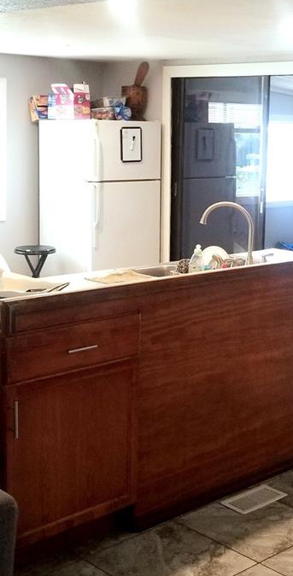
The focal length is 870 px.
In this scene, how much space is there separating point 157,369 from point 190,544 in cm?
67

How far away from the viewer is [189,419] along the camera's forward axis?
3.46m

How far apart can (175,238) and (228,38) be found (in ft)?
6.38

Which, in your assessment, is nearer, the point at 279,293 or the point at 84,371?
the point at 84,371

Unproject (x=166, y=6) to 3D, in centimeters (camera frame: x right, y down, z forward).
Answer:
(9, -126, 388)

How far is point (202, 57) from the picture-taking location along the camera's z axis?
641 centimetres

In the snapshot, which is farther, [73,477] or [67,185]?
[67,185]

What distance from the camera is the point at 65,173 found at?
21.1 ft

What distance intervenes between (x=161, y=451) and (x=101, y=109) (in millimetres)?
3784

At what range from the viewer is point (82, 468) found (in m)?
3.09

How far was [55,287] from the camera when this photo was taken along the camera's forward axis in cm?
334

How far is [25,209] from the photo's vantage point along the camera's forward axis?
6679 mm

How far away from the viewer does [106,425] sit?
3140 millimetres

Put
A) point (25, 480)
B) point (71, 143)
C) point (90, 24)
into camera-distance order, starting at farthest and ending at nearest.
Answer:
point (71, 143) → point (90, 24) → point (25, 480)

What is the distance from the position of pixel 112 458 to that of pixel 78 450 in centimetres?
17

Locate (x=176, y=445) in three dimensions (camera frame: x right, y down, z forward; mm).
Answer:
(119, 626, 3427)

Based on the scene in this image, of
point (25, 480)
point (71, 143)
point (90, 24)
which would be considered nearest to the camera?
point (25, 480)

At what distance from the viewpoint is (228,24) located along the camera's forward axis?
4545 millimetres

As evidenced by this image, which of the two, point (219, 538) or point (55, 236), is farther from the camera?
point (55, 236)

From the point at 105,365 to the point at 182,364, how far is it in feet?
1.34

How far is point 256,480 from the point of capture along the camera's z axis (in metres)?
3.86

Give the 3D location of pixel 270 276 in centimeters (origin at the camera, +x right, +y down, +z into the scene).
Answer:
(54, -5, 375)

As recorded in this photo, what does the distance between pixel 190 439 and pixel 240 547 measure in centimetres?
47
